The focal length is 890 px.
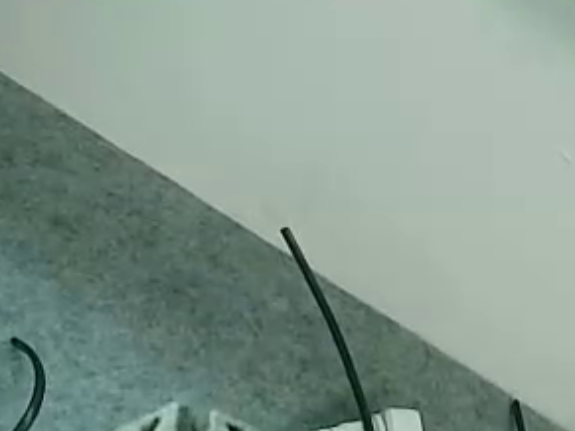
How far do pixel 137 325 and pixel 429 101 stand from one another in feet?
0.60

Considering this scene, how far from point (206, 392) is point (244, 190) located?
0.12m

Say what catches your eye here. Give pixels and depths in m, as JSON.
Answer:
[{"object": "white wall", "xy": [398, 44], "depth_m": 0.406}]

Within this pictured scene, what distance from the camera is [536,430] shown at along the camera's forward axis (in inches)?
21.01

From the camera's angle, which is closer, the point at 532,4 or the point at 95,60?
the point at 532,4

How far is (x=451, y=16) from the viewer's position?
15.29 inches

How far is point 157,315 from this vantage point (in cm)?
46.0

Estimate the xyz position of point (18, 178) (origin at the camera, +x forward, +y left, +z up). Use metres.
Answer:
(0.470, 0.142, 0.019)

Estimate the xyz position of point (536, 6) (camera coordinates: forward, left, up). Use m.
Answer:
(0.372, -0.101, 0.085)

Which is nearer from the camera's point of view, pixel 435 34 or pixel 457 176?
pixel 435 34

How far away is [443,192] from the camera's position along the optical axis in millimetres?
455

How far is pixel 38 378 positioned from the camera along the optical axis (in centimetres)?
40.5

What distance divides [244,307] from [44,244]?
4.43 inches

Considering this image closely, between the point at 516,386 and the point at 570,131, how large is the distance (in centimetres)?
18.9

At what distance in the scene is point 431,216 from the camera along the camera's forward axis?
1.535 feet

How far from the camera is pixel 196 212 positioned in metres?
0.51

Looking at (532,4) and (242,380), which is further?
(242,380)

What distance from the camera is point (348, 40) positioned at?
1.358ft
